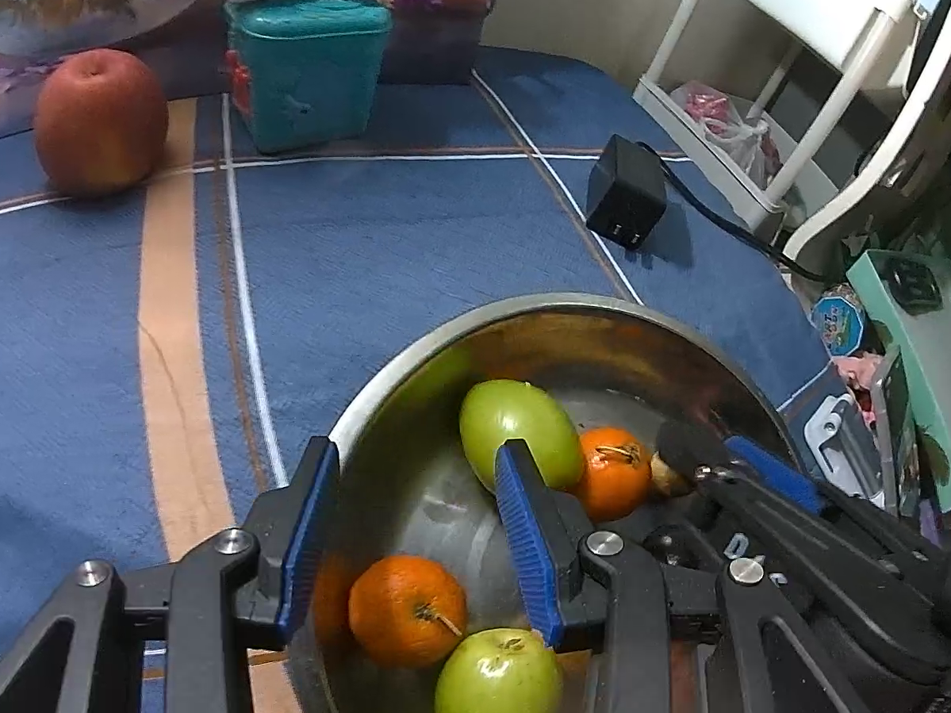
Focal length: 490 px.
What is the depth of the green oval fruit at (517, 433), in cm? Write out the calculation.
Actual size ≈ 4.0 cm
Opposite edges: (461, 435), (576, 432)
Size in pixels = √((576 - 461)² + (435 - 432)²) = 115 px
Distance from the camera = focal length × actual size / size in pixels = 490 × 4.0 / 115 = 17.0 cm
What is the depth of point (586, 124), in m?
0.359
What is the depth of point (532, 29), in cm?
41.2
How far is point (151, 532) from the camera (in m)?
0.138
